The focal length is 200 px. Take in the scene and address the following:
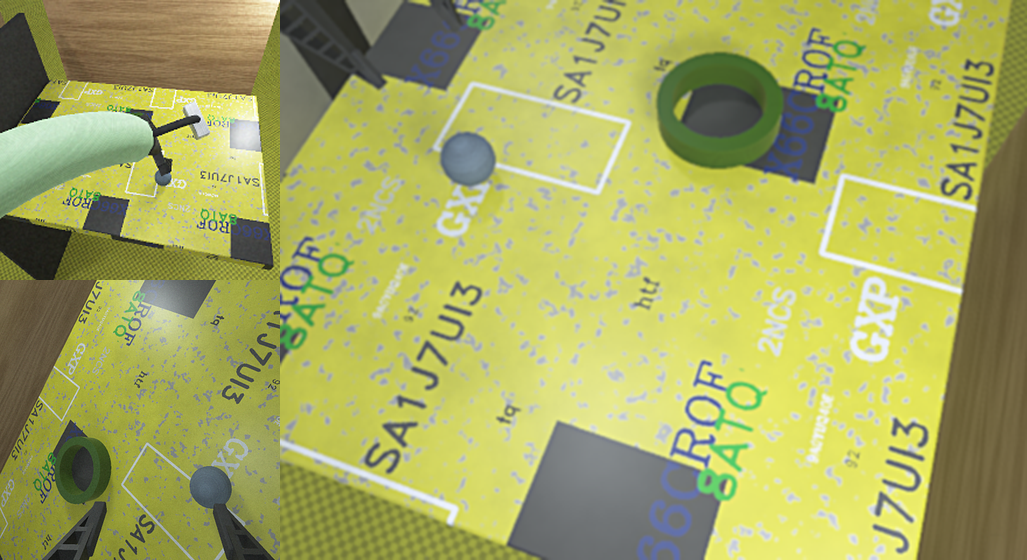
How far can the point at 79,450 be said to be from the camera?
1.147 feet

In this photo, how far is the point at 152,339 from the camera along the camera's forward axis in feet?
0.980

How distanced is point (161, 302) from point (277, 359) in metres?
0.189

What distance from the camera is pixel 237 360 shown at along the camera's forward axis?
0.226 metres

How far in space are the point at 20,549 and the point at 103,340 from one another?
16.79 inches

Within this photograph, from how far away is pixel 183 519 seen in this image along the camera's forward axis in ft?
0.772

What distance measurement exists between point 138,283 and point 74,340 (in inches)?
6.36

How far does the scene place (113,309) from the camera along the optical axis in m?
0.354

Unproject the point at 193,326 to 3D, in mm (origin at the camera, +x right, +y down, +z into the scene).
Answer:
(74, -127, 264)

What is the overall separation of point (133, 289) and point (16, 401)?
16.34 inches

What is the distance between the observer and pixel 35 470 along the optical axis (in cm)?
40.9

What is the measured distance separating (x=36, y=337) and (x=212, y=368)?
44.3cm

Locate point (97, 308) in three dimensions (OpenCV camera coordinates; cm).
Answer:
(-7.8, -21.1, 37.8)

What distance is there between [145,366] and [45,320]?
13.31 inches

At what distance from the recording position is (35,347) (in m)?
0.505

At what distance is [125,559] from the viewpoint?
27.1cm

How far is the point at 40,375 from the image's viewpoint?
1.805 ft

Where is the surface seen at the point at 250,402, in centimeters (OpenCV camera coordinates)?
(12.5, -2.0, 21.3)
